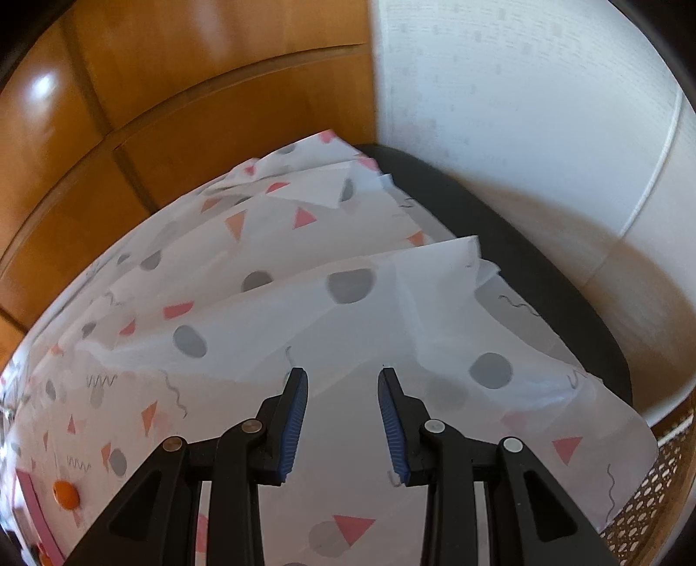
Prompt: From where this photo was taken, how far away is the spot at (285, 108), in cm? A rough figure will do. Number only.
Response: 30

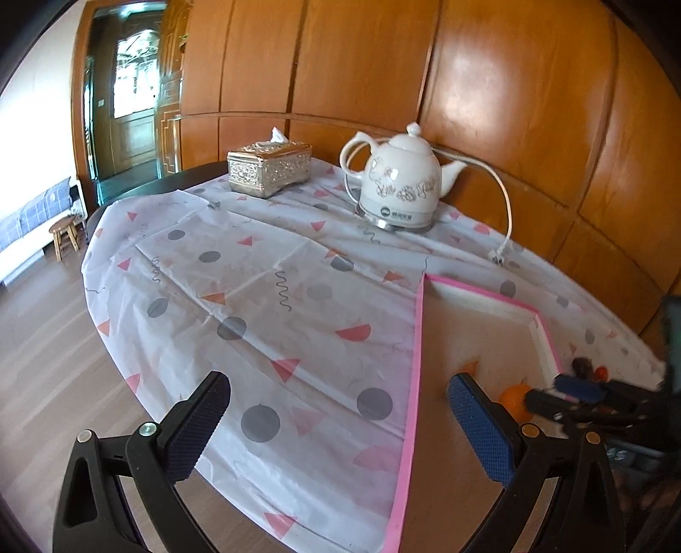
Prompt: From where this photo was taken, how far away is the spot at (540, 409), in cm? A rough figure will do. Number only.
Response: 14

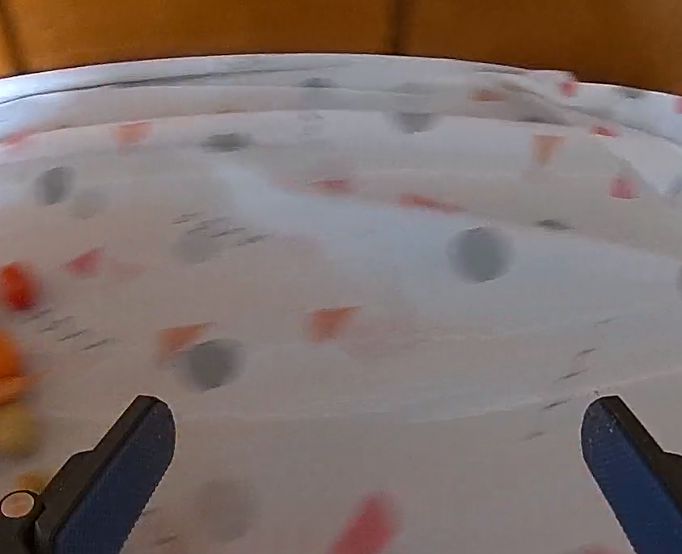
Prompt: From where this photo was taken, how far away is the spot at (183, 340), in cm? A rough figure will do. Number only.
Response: 27

